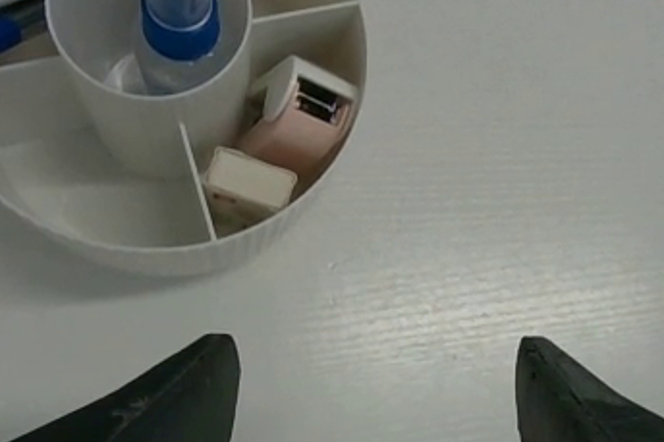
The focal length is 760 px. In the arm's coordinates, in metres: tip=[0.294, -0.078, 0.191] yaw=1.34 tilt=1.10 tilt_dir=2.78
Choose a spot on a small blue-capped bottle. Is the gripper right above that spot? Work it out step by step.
Small blue-capped bottle: pixel (180, 26)
Spot straight below the gripper: (291, 390)
Gap right in the picture ≈ -0.046 m
Gap up in the picture ≈ 0.098 m
Picture right, in the arm's axes = (cos(yaw), sin(yaw)) = (cos(1.34), sin(1.34)) = (0.229, 0.973)
Picture up, in the arm's axes = (-sin(yaw), cos(yaw)) = (-0.973, 0.229)
Move = gap right · picture right + gap up · picture up = -0.046 · (0.229, 0.973) + 0.098 · (-0.973, 0.229) = (-0.106, -0.022) m
Target = tip + move = (0.294, -0.078) + (-0.106, -0.022) = (0.188, -0.100) m
Distance to move = √((-0.106)² + (-0.022)²) = 0.108 m
Lined up (within 0.02 m)? 0.108 ≥ 0.02, so no
